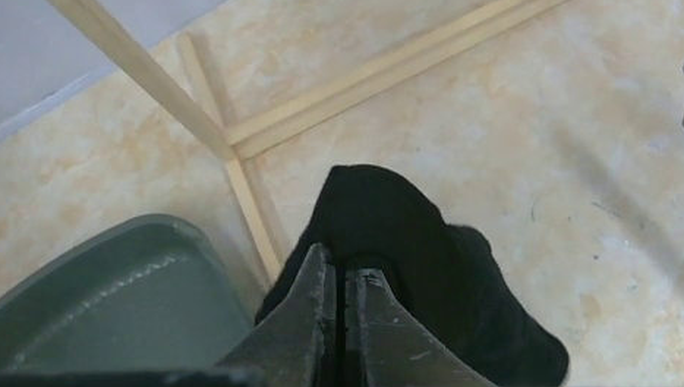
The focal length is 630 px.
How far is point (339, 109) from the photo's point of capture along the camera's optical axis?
56.1cm

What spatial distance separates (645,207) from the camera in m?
0.49

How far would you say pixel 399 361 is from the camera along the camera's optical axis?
8.3 centimetres

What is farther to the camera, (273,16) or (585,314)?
(273,16)

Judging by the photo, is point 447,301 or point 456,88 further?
point 456,88

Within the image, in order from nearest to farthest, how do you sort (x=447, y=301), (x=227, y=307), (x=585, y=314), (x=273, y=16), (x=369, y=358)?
(x=369, y=358) → (x=447, y=301) → (x=585, y=314) → (x=227, y=307) → (x=273, y=16)

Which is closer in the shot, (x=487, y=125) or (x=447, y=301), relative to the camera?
(x=447, y=301)

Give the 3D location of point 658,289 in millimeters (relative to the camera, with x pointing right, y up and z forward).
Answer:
(236, -72, 470)

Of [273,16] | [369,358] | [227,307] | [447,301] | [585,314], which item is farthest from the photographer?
[273,16]

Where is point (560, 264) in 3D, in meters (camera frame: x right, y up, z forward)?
(0.169, -0.055, 0.490)

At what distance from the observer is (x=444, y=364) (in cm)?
8.3

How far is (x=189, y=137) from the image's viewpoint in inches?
23.25

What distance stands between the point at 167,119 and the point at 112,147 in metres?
0.06

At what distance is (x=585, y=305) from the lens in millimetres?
477

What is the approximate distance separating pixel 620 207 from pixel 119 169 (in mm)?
441

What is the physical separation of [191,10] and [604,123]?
0.40 meters

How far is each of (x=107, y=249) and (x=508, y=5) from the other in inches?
15.27

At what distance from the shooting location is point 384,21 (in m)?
0.59

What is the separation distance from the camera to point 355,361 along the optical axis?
8.6 centimetres

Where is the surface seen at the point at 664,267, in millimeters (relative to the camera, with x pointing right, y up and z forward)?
(243, -56, 474)

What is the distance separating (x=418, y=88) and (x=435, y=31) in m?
0.05

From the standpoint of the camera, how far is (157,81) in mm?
413

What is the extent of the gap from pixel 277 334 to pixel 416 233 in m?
0.09
